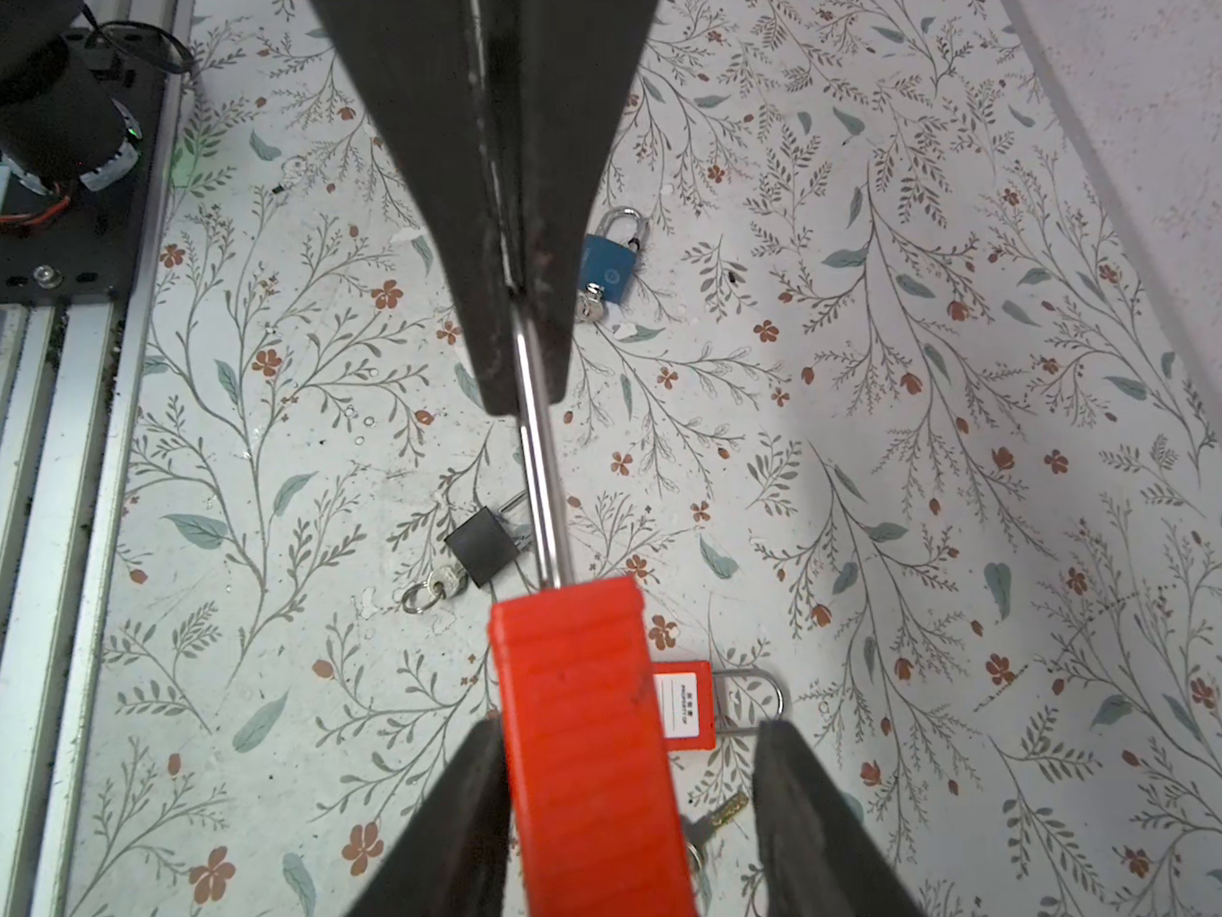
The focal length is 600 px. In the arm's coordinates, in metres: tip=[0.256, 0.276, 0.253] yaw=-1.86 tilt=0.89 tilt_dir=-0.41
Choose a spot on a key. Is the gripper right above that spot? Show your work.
Key: at (705, 826)
Spot straight below the gripper: (630, 753)
Offset right in the picture ~ 0.074 m
Offset up in the picture ~ -0.051 m
Picture right, in the arm's axes = (cos(yaw), sin(yaw)) = (cos(-1.86), sin(-1.86)) = (-0.285, -0.958)
Picture up, in the arm's axes = (-sin(yaw), cos(yaw)) = (0.958, -0.285)
Move = offset right * picture right + offset up * picture up = 0.074 * (-0.285, -0.958) + (-0.051) * (0.958, -0.285) = (-0.070, -0.056) m
Goal = tip + move = (0.256, 0.276) + (-0.070, -0.056) = (0.186, 0.220) m
Distance to move = sqrt((-0.070)**2 + (-0.056)**2) = 0.090 m
Lined up (within 0.02 m)? 0.090 >= 0.02, so no
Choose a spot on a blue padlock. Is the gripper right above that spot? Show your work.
Blue padlock: at (609, 259)
Spot straight below the gripper: (630, 753)
Offset right in the picture ~ 0.019 m, ignoring height (the point only appears left of the landing spot because of the viewpoint)
Offset up in the picture ~ 0.252 m
Picture right, in the arm's axes = (cos(yaw), sin(yaw)) = (cos(-1.86), sin(-1.86)) = (-0.285, -0.958)
Picture up, in the arm's axes = (-sin(yaw), cos(yaw)) = (0.958, -0.285)
Move = offset right * picture right + offset up * picture up = 0.019 * (-0.285, -0.958) + 0.252 * (0.958, -0.285) = (0.236, -0.090) m
Goal = tip + move = (0.256, 0.276) + (0.236, -0.090) = (0.492, 0.186) m
Distance to move = sqrt(0.236**2 + (-0.090)**2) = 0.253 m
Lined up (within 0.02 m)? 0.253 >= 0.02, so no
